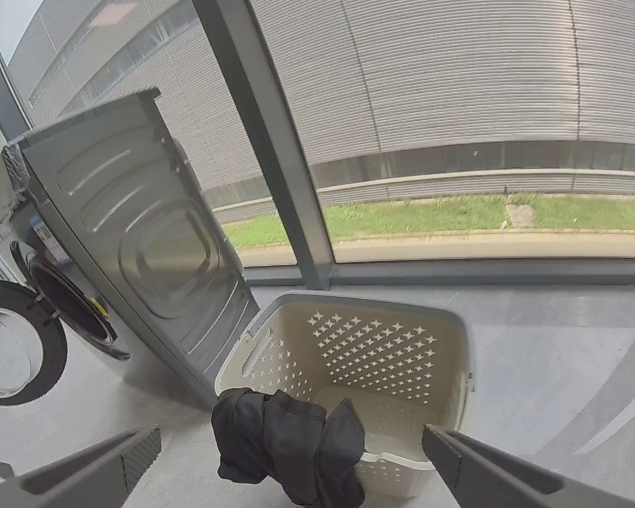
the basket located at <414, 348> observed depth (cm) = 50.1
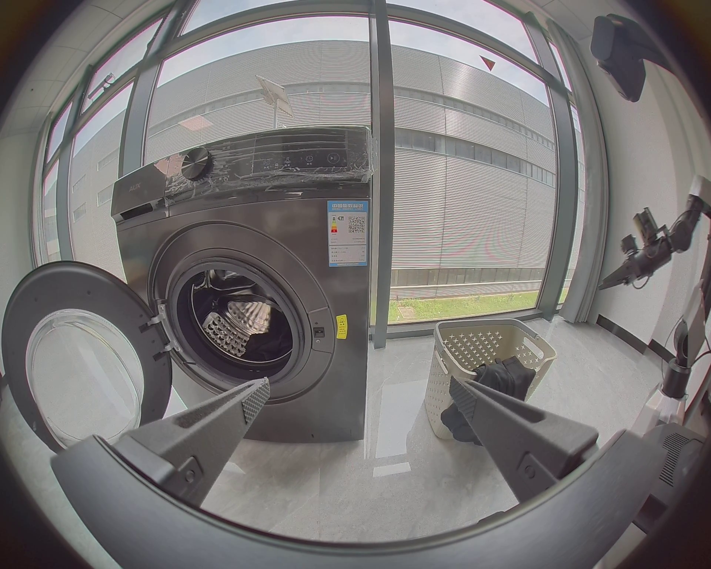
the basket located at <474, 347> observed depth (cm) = 64.9
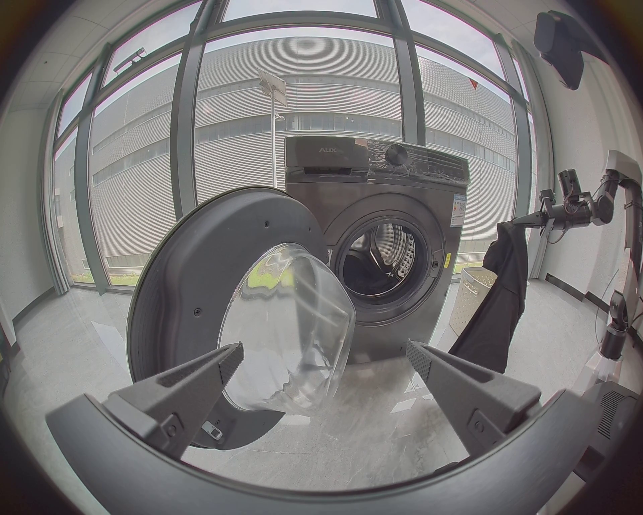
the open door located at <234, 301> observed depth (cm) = 17.8
